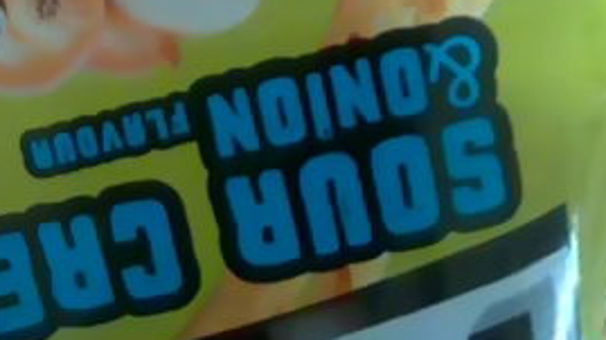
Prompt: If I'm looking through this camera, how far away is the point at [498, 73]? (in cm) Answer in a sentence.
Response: The z-distance from the camera to the point at [498, 73] is 6 centimeters.

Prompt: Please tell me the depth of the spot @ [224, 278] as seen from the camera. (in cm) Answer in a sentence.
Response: The estimated depth of the spot @ [224, 278] from the camera is 6 centimeters.

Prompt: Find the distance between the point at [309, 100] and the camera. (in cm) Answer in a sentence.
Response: From the viewpoint of this photo, the point at [309, 100] is 6 centimeters away.

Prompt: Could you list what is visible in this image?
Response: The image shows part of a green food packet bearing blue lettering, printed food imagery, and a dark band beside a pale area.

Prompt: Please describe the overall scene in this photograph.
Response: The photograph is a close-up of green food packaging that appears upside down and slightly tilted. Bold blue lettering with a dark outline names a sour cream and onion flavour. Pale, blurred food imagery is printed behind the text, and a dark band borders a pale area near the bottom.

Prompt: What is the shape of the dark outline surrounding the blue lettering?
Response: The dark outline is an irregular shape with rounded corners that follows the contours of the letters.

